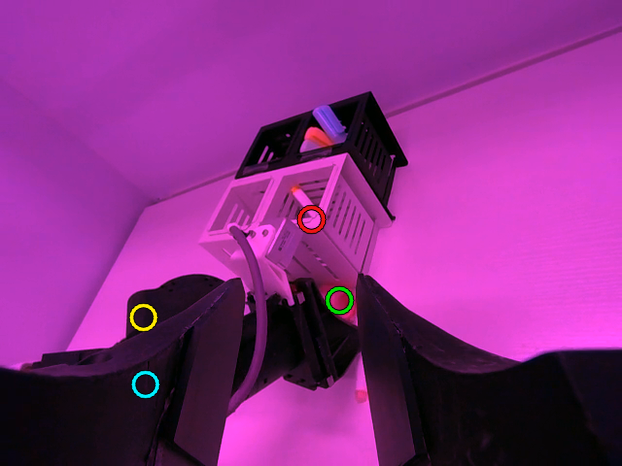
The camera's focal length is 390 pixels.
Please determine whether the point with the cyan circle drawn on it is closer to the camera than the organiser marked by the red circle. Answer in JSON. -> {"value": true}
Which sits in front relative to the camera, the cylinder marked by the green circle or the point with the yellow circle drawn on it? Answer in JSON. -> {"value": "point with the yellow circle drawn on it"}
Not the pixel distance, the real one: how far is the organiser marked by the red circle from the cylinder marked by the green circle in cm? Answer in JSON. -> {"value_cm": 10.5}
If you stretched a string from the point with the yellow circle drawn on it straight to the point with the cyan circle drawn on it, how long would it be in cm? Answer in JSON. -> {"value_cm": 18.7}
